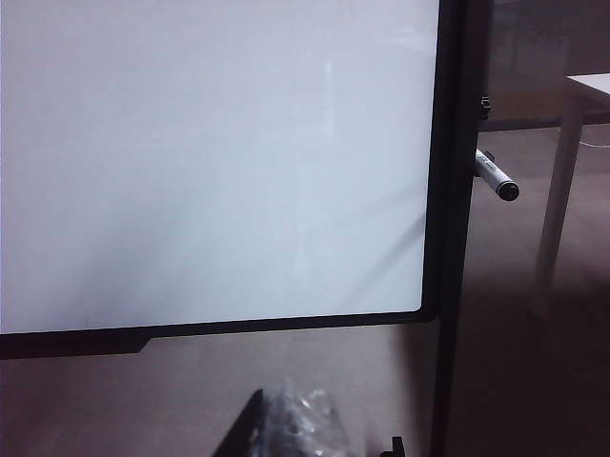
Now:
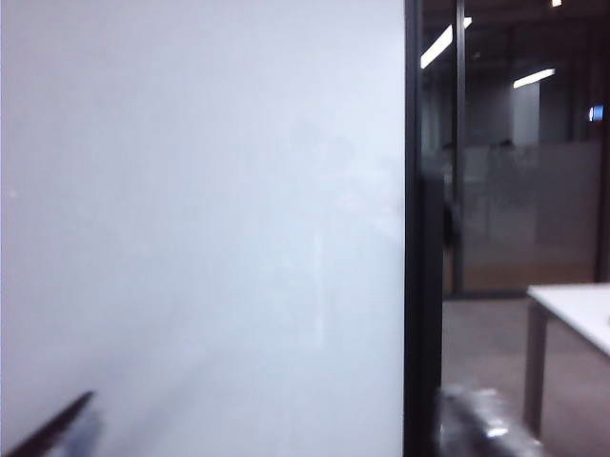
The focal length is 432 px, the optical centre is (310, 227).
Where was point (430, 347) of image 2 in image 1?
[474, 14]
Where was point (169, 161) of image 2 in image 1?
out of view
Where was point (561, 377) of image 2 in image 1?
[584, 195]
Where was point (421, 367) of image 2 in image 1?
[460, 46]
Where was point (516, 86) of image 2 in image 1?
out of view
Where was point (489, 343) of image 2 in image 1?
[510, 169]
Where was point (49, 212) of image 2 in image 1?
out of view
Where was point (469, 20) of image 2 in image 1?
out of view
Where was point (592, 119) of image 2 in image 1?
out of view
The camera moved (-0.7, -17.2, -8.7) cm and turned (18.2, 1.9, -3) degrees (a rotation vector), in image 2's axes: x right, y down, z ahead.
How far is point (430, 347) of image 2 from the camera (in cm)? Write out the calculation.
Same point in image 1: (474, 14)
Lens distortion: small
Without the rotation = (474, 14) rotated by (-18.2, -1.9, 3) degrees = (450, 175)
Parallax in y = 175 − 347 = -172 px
Pixels from centre = 175 − 227 = -52 px
Depth = (focal length × move down − pixels from centre × move ahead) / parallax = (432 × (-17.2) − (-52) × (-8.7)) / (-172) = (-7430.4 − 452.4) / (-172) = -7882.8 / (-172) = 45.8 cm
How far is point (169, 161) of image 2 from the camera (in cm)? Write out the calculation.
Same point in image 1: out of view, so can't triangulate
Depth ≈ 44.6 cm
